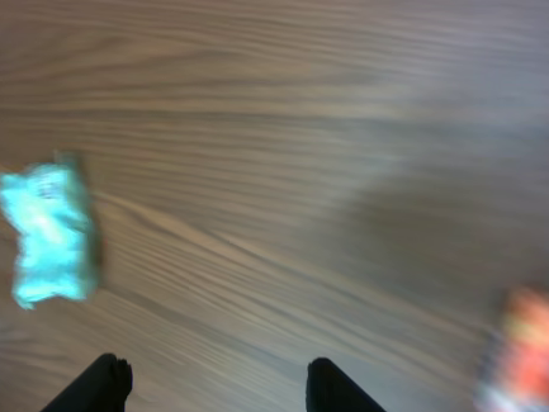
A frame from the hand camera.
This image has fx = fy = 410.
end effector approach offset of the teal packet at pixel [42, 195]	23.0 centimetres.
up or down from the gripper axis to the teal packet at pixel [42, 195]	Down.
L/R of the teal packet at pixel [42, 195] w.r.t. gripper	Left.
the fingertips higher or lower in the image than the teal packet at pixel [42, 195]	Lower.
